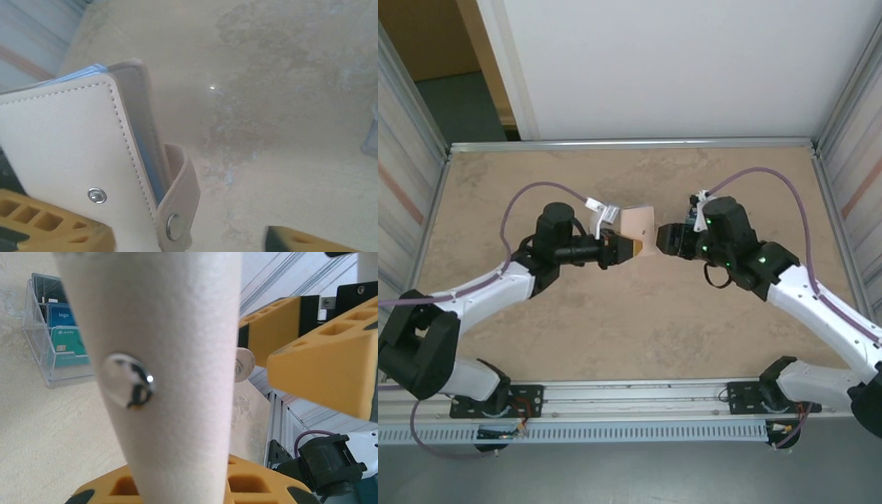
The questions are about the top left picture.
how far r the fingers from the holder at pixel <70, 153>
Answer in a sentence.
From the end effector fingertips to the holder at pixel <70, 153> it is 63 mm.
